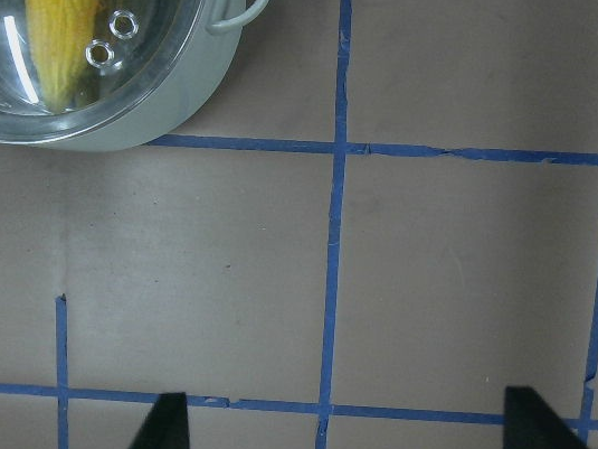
What's the z-distance of the point at <582, 146> from the camera?
A: 28.5 cm B: 43.7 cm C: 18.6 cm
B
What's the z-distance of the point at <558, 295> from the camera?
A: 45.6 cm B: 89.6 cm
A
What's the z-distance of the point at <290, 34> from the camera?
A: 23.1 cm B: 6.5 cm C: 12.3 cm D: 43.4 cm
D
What's the z-distance of the point at <496, 336> from the camera?
A: 46.4 cm B: 100.9 cm
A
What's the z-distance of the point at <436, 197> from the camera?
A: 70.4 cm B: 44.8 cm
B
What's the z-distance of the point at <411, 96> from the camera?
A: 73.1 cm B: 43.7 cm
B
Need depth of the point at <31, 244> from the camera.
A: 13.4 cm B: 88.5 cm C: 25.1 cm D: 47.1 cm
D
Determine the distance from the point at <496, 336> to the point at <31, 244>.
A: 85.3 cm B: 120.8 cm C: 42.5 cm D: 60.2 cm
C
